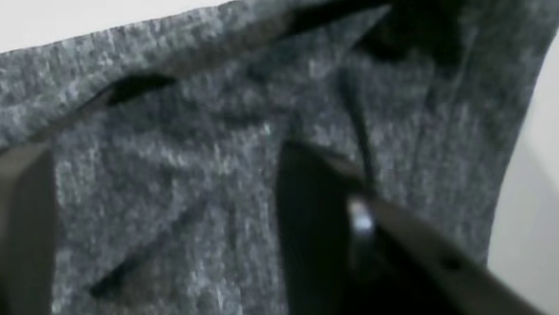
The depth of the spot at pixel (499,145) minus the depth of the spot at pixel (81,168) comes out to 4.3 centimeters.
The camera is separated from the spot at pixel (142,300) by 18.3 centimeters.
The straight-line distance between the spot at pixel (181,151) and the spot at pixel (113,210) is 2.9 centimeters.
distance from the spot at pixel (23,35) to the spot at pixel (499,145) is roughly 17.4 centimeters
The camera sees the spot at pixel (23,35) at a depth of 20.1 centimeters.
